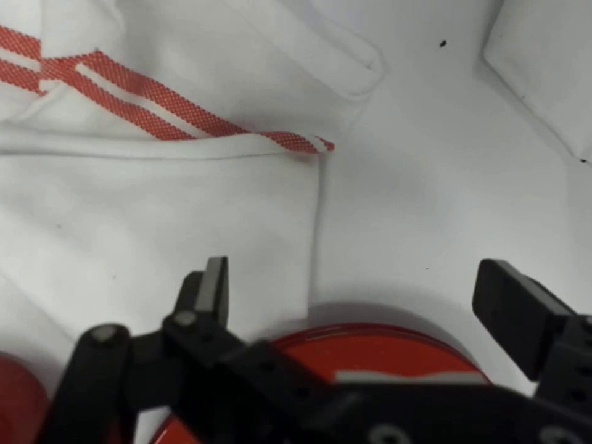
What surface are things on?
They are on a plain white surface.
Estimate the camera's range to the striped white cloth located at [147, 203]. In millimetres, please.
219
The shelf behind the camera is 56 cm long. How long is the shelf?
56 cm
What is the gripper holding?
Nothing that can be seen
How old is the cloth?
Can't tell from the photo
